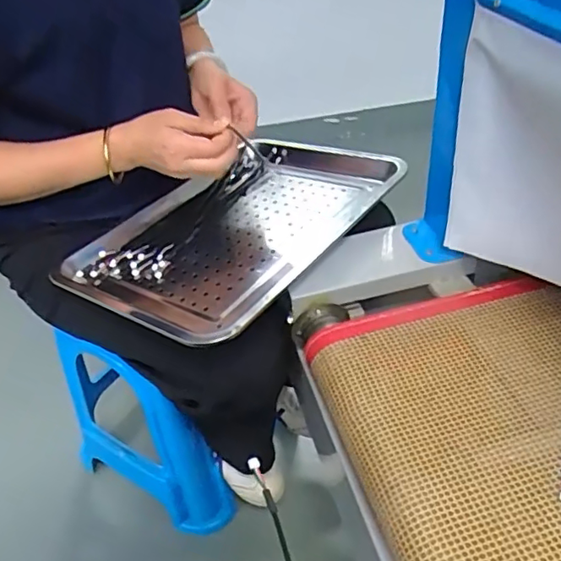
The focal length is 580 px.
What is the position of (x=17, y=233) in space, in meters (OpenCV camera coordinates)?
(-0.350, -0.062, 0.767)

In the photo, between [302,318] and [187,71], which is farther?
[187,71]

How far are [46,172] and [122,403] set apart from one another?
665 mm

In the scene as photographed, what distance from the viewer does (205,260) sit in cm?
68.7

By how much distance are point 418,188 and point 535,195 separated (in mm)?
1493

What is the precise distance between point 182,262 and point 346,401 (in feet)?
0.90

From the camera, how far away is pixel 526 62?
0.45m

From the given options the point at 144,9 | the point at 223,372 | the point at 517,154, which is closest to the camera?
the point at 517,154

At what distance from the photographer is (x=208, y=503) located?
1.02 meters

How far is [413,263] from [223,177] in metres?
0.34

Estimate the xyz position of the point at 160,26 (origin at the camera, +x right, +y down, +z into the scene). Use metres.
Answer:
(-0.158, -0.333, 0.757)

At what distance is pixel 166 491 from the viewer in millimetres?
1015

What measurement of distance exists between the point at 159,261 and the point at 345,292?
0.778 ft

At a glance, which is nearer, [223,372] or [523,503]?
[523,503]

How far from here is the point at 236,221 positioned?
759 mm

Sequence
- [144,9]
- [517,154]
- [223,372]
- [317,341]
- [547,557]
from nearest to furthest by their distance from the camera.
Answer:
[547,557], [517,154], [317,341], [223,372], [144,9]

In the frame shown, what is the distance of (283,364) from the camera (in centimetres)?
68.7

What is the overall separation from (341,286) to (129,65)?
399 mm

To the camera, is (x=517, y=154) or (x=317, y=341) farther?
(x=317, y=341)

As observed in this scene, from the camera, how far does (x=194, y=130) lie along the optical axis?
0.66 metres

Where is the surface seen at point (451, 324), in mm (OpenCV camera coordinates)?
(170, 44, 572)

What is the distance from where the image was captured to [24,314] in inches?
86.85

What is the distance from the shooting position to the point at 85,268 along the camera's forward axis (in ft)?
2.33
